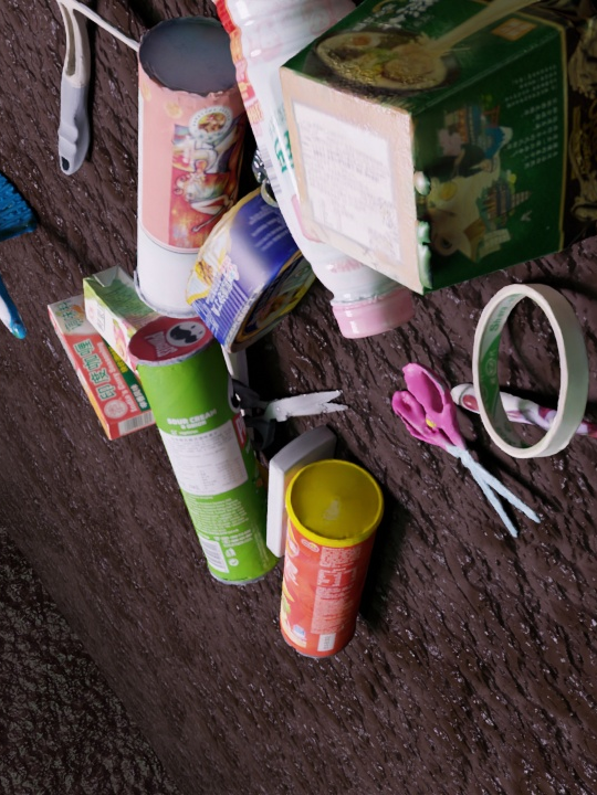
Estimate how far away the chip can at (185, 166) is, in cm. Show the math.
Edge pixels: (191, 17), (191, 316)
True size across the line of sight ≈ 20.0 cm
Size in pixels = 316 - 17 = 299 px
Focal length ≈ 1010 px
Distance from the camera = focal length × true size / size in pixels = 1010 × 20.0 / 299 = 67.6 cm
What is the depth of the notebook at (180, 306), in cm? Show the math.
Edge pixels: (138, 232), (247, 383)
True size across the line of sight ≈ 16.9 cm
Size in pixels = √((247 - 138)² + (383 - 232)²) = 186 px
Distance from the camera = focal length × true size / size in pixels = 1010 × 16.9 / 186 = 91.8 cm
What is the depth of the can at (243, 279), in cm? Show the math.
Edge pixels: (197, 314), (291, 235)
True size across the line of sight ≈ 8.0 cm
Size in pixels = √((291 - 197)² + (314 - 235)²) = 123 px
Distance from the camera = focal length × true size / size in pixels = 1010 × 8.0 / 123 = 65.7 cm
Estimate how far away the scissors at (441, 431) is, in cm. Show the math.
Edge pixels: (404, 380), (517, 531)
True size across the line of sight ≈ 11.5 cm
Size in pixels = √((517 - 404)² + (531 - 380)²) = 189 px
Distance from the camera = focal length × true size / size in pixels = 1010 × 11.5 / 189 = 61.5 cm
